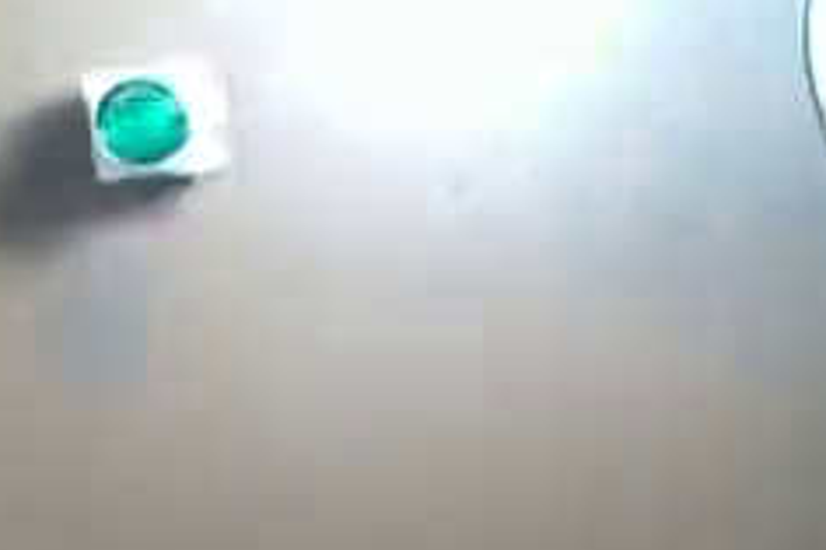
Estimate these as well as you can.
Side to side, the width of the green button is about 0.02 m.
